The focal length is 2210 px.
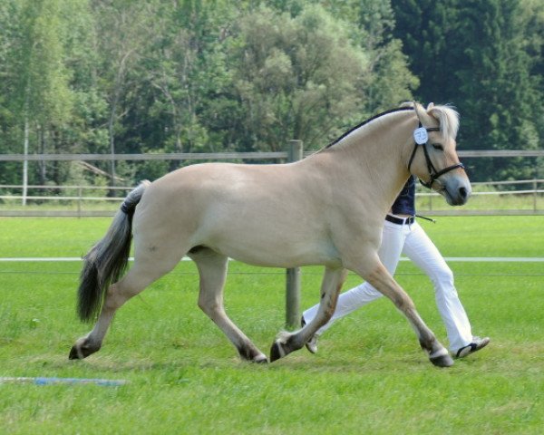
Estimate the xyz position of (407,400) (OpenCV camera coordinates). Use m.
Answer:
(0.74, 1.00, 12.08)

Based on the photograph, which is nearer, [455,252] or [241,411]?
[241,411]

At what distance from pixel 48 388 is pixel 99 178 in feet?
114

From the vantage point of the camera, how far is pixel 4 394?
468 inches

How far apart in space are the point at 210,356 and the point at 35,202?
18237 mm

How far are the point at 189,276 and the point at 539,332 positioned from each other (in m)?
12.0

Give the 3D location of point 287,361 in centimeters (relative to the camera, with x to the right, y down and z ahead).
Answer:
(11, 102, 1572)

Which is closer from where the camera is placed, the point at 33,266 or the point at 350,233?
the point at 350,233

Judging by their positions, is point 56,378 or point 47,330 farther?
point 47,330

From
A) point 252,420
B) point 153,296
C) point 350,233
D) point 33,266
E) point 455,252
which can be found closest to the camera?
point 252,420

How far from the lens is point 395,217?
15.6 metres

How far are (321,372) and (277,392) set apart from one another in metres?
2.02

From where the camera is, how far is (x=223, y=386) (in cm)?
1271

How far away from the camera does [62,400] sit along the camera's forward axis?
11.7 m

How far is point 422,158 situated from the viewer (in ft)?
49.1

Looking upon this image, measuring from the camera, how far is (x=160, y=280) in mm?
28187

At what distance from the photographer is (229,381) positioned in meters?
13.1

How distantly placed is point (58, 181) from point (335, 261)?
3750 centimetres

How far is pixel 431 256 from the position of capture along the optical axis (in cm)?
1572

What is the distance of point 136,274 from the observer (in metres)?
14.9

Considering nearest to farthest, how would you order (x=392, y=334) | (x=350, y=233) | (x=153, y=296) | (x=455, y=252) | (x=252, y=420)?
(x=252, y=420)
(x=350, y=233)
(x=392, y=334)
(x=153, y=296)
(x=455, y=252)

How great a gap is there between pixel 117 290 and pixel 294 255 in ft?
4.13

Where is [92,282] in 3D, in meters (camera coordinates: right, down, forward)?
(-1.25, 0.45, 15.43)
